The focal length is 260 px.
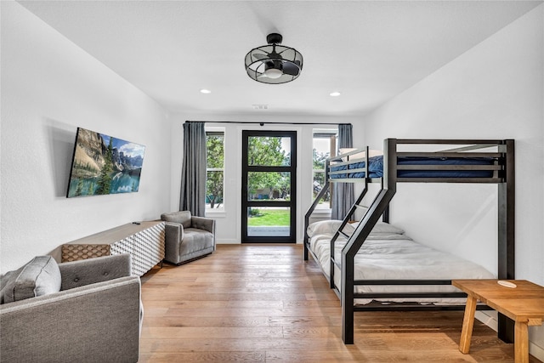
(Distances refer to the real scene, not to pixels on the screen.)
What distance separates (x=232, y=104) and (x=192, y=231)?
223cm

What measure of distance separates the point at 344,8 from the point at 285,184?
11.8ft

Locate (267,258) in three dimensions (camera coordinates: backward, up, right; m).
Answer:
(-4.21, -1.24, -0.08)

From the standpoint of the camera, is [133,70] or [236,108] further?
[236,108]

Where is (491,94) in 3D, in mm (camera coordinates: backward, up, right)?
(-2303, 769, 1950)

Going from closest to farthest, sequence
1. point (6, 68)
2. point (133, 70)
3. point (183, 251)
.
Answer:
point (6, 68), point (133, 70), point (183, 251)

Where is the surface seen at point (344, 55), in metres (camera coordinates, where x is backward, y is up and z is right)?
(-2.68, 1.30, 0.75)

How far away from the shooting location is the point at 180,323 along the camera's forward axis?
7.48ft

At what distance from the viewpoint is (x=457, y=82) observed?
2.71m

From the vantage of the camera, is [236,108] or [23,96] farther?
[236,108]

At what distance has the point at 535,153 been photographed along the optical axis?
6.33 feet

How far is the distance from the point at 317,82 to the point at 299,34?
3.91 ft

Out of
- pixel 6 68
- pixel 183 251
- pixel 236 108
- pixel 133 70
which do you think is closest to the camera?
pixel 6 68

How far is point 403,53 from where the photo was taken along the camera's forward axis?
2.64 meters

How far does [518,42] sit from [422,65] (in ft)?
2.99

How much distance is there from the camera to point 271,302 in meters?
2.68

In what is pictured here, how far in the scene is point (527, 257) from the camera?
1990 mm

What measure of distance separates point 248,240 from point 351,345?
338 cm

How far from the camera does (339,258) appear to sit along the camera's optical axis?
273 cm

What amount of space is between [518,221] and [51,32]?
4181 mm

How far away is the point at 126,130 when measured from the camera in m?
3.50

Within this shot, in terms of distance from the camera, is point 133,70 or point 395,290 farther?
point 133,70

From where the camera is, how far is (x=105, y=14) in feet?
6.73
